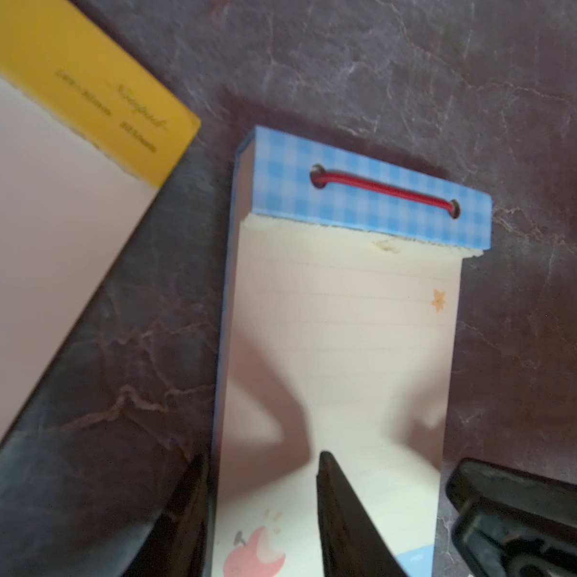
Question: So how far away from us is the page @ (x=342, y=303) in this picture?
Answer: 10.1 cm.

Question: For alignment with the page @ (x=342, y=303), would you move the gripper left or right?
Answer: Right.

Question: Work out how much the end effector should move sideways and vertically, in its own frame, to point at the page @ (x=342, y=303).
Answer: Right by 2.4 cm / up by 3.8 cm.

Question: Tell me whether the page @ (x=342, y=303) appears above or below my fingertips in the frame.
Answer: Above.

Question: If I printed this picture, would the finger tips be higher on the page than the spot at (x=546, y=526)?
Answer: Yes.

